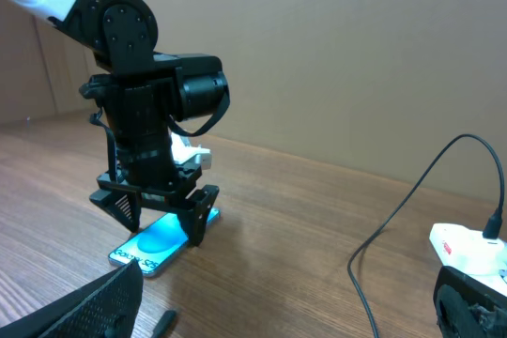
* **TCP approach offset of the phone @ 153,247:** 22.6 cm.
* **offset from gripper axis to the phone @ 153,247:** Left: 16.8 cm; down: 17.2 cm.
